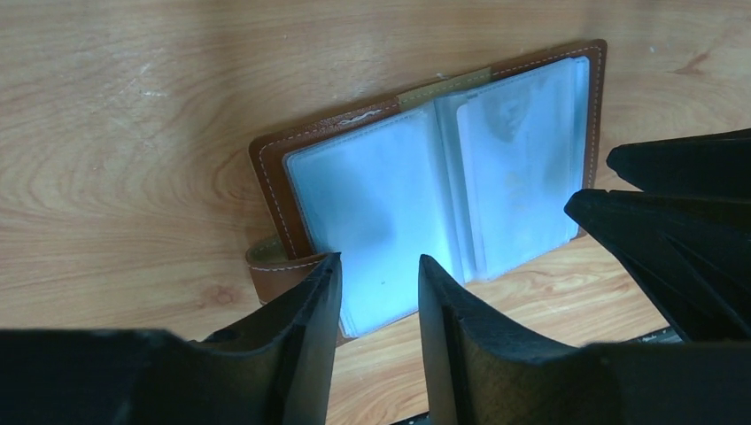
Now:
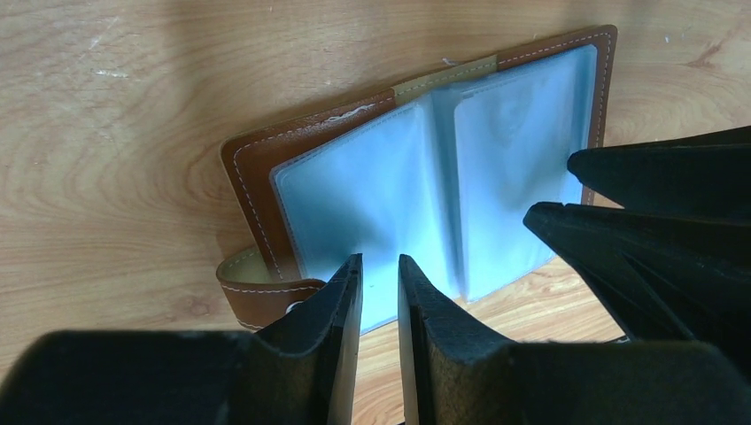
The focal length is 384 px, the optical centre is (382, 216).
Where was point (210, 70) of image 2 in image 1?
[235, 89]
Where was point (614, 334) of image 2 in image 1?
[628, 334]
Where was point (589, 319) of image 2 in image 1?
[595, 319]
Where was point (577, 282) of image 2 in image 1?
[581, 282]
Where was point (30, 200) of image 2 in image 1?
[89, 199]
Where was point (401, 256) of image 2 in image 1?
moved
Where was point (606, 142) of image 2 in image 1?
[600, 145]
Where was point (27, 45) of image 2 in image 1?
[93, 74]
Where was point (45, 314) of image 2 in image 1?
[97, 298]
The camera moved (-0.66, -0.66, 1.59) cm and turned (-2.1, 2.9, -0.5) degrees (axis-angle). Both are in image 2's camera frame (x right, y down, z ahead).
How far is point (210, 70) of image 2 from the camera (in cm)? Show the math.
Same point in image 1: (235, 89)
Lens distortion: small
With the camera's turn undone = (235, 89) rotated by (2.1, -2.9, 0.5) degrees = (211, 69)
Shift in x = 211 − 210 = 1 px, too small to triangulate
Depth ≈ 10.6 cm
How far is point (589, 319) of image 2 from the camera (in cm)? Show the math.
Same point in image 1: (595, 319)
Lens distortion: small
With the camera's turn undone = (595, 319) rotated by (2.1, -2.9, 0.5) degrees = (568, 303)
Shift in x = 568 − 589 = -21 px
Pixels from centre = 568 − 382 = 186 px
Depth = (focal length × move right − pixels from centre × move ahead) ÷ shift = (384 × (-0.66) − 186 × 1.59) ÷ (-21) = (-253.44 − 295.74) ÷ (-21) = -549.18 ÷ (-21) = 26.2 cm
